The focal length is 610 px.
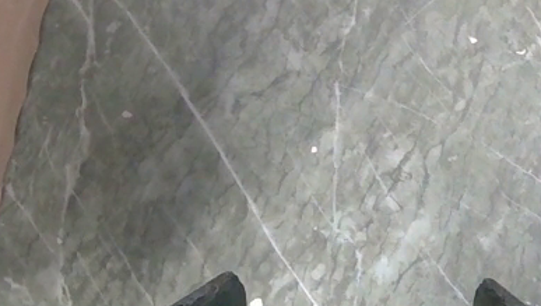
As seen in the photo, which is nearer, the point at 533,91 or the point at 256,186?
the point at 256,186

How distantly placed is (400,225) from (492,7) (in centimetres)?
16.8

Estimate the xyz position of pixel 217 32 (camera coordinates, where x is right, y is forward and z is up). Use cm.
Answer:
(-3.0, 38.6, 7.2)

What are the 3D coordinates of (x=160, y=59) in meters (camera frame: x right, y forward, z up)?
(-0.062, 0.379, 0.054)

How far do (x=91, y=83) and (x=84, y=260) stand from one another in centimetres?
10.1

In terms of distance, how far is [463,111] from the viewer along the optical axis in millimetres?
381

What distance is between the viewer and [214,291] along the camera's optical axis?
0.422 feet

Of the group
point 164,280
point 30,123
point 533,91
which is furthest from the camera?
point 533,91

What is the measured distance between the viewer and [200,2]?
0.391 m

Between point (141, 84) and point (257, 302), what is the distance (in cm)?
14.3

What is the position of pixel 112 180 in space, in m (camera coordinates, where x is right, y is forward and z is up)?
(-0.085, 0.356, -0.017)

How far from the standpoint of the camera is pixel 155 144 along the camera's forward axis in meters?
0.363

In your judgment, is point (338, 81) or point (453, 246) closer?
point (453, 246)

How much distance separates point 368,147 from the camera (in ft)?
1.214

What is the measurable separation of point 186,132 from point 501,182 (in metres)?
0.196

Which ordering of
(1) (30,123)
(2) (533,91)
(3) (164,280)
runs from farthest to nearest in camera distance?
(2) (533,91), (1) (30,123), (3) (164,280)

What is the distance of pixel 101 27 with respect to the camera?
1.254 feet

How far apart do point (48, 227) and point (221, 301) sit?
0.804 feet

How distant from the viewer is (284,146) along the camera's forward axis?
1.205 feet

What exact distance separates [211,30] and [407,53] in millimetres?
123

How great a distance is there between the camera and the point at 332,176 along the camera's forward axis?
36.3cm

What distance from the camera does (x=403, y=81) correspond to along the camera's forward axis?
38.4 centimetres
